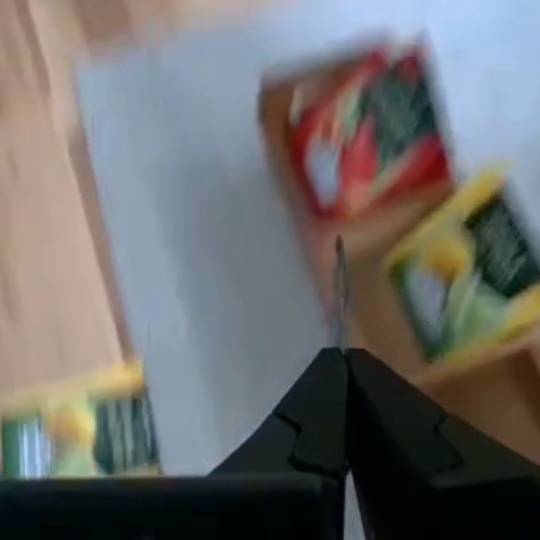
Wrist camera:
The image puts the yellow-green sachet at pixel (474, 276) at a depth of 220 millimeters.
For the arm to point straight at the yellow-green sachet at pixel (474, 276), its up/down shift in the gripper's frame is 20 millimeters down.
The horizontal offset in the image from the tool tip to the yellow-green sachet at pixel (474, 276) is 62 millimeters right.
